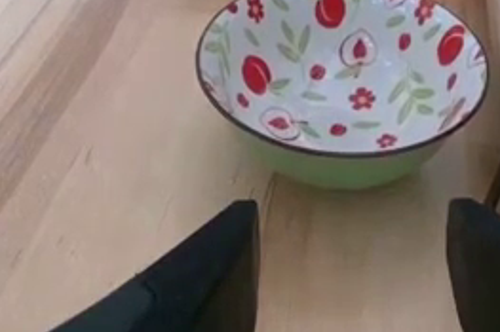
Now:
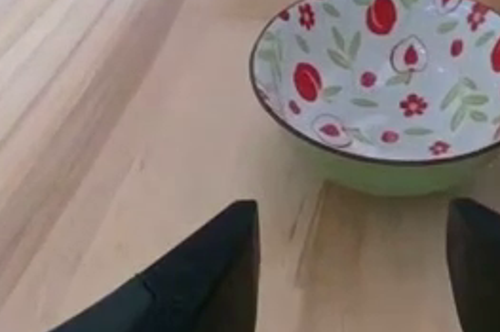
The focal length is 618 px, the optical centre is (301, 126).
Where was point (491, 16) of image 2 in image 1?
[438, 10]
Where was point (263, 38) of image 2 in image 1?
[210, 31]
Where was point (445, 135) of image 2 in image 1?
[392, 128]
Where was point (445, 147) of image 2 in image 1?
[392, 139]
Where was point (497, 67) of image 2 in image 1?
[443, 61]
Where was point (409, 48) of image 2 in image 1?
[358, 41]
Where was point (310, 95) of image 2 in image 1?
[259, 88]
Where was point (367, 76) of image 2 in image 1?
[316, 70]
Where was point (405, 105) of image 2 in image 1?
[354, 98]
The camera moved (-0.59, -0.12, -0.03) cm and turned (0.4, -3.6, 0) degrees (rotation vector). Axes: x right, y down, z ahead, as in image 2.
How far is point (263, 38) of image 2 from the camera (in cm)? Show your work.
In image 1: (210, 31)
Lens distortion: small
Without the rotation = (210, 31) rotated by (-0.4, 3.6, 0) degrees = (249, 36)
Disparity in x = 249 - 263 = -14 px
Pixels from centre = 249 - 301 = -52 px
Depth = (focal length * move right - pixels from centre * move ahead) / disparity = (618 * (-0.59) - (-52) * (-0.03)) / (-14) = (-364.62 - 1.56) / (-14) = -366.18 / (-14) = 26.2 cm
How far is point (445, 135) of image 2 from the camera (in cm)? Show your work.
In image 1: (392, 128)
Lens distortion: small
Without the rotation = (392, 128) rotated by (-0.4, 3.6, 0) degrees = (432, 132)
Disparity in x = 432 - 445 = -13 px
Pixels from centre = 432 - 301 = 131 px
Depth = (focal length * move right - pixels from centre * move ahead) / disparity = (618 * (-0.59) - 131 * (-0.03)) / (-13) = (-364.62 - (-3.93)) / (-13) = -360.69 / (-13) = 27.7 cm
